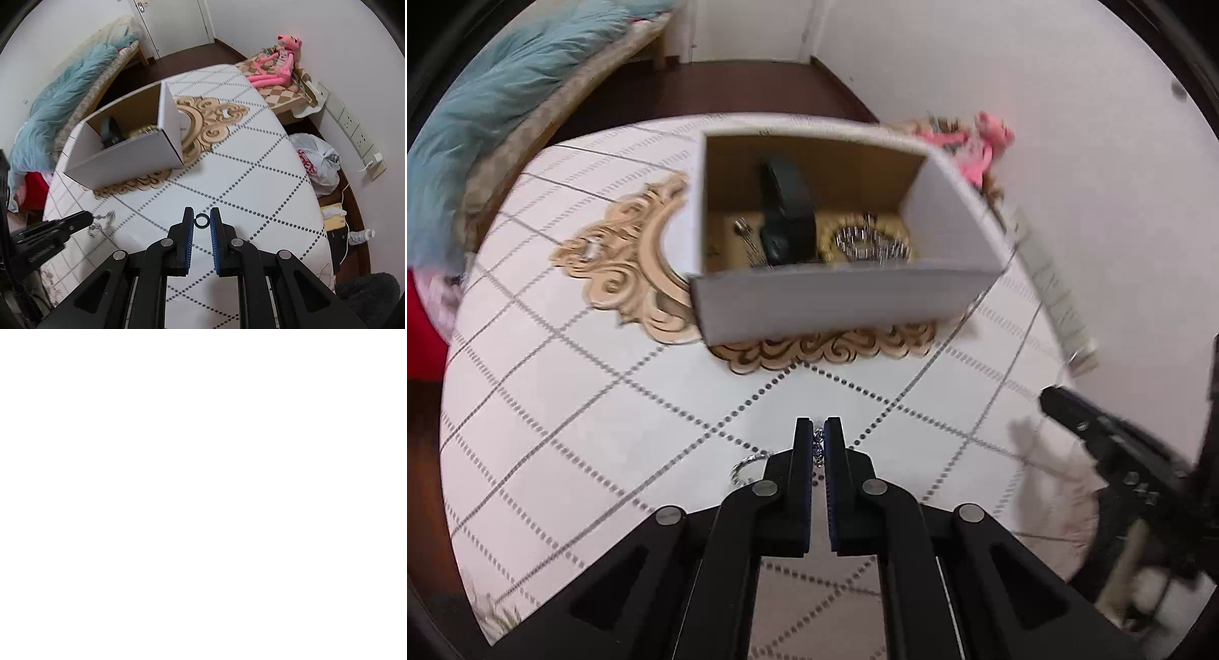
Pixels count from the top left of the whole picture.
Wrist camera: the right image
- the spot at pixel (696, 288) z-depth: 11.9cm.
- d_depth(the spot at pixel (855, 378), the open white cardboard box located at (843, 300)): 3.1cm.
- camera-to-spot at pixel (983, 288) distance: 18.3cm.
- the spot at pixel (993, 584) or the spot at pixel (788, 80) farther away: The spot at pixel (788, 80).
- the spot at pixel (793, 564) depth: 13.7cm.
